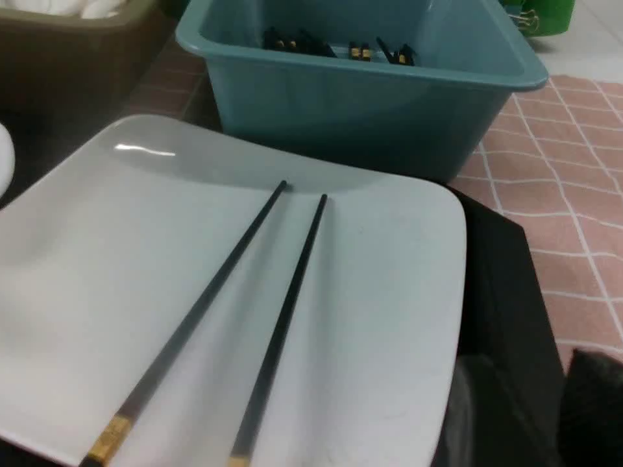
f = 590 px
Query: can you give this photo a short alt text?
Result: two dark chopsticks with gold bands lie on a white board in front of a teal bin.
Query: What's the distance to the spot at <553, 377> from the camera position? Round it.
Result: About 27 centimeters
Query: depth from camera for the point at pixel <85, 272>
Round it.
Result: About 31 centimeters
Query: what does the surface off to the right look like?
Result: pinkish-brown with pale grid lines, like tiles or bricks
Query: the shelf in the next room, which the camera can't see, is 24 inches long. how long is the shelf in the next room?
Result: the shelf in the next room is 24 inches long.
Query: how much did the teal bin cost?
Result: can't tell from a photo
